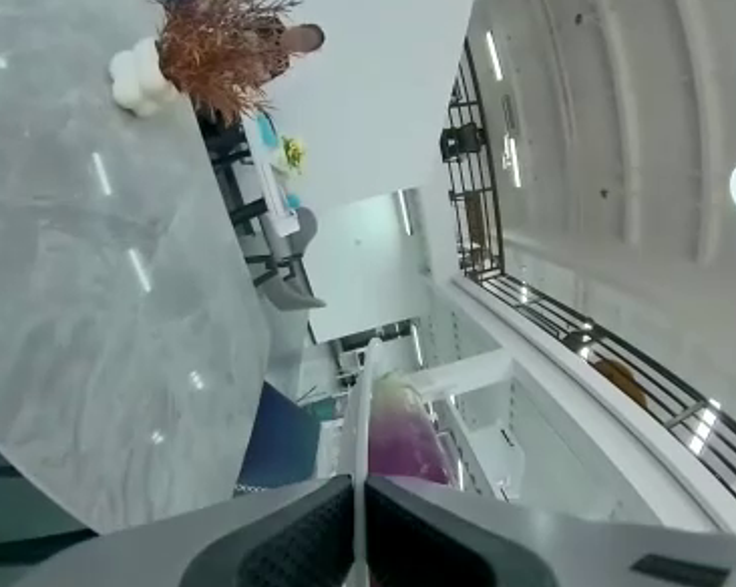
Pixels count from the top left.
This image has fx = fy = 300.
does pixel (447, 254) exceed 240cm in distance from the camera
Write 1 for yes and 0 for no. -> 1
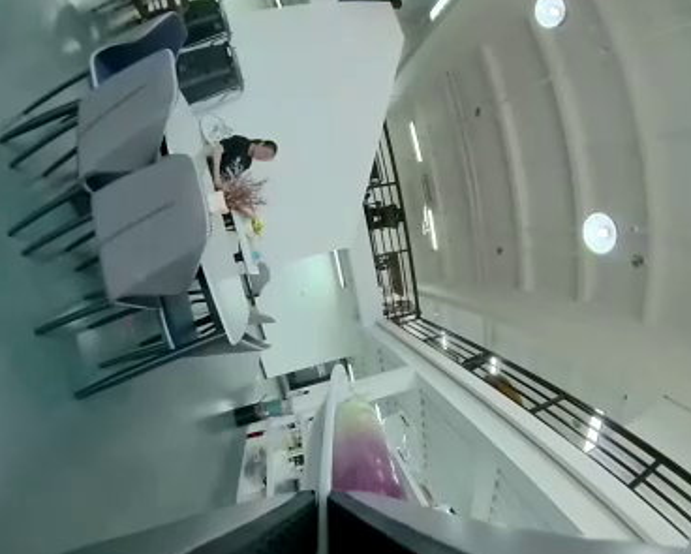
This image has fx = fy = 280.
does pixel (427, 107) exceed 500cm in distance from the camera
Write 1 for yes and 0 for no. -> 1
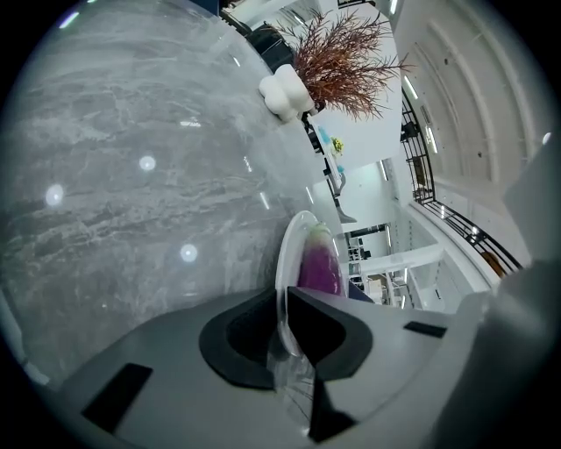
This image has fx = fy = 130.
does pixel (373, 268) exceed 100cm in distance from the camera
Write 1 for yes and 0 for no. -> 1
